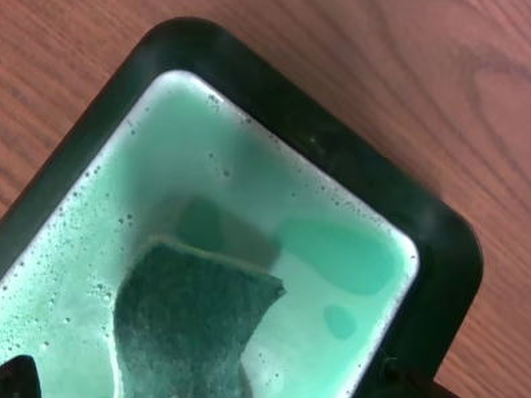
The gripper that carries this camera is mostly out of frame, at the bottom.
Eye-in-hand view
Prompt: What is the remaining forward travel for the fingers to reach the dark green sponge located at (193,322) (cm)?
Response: The fingertips would draw level with the dark green sponge located at (193,322) after a forward move of 7.2 cm.

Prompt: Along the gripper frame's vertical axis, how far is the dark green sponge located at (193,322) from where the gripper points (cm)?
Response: The up/down move of the end effector in its own frame that lines it up with the dark green sponge located at (193,322) is 4.1 cm down.

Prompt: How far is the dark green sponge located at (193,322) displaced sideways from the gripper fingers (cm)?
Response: The off-center distance of the dark green sponge located at (193,322) from the gripper centerline is 0.5 cm left.

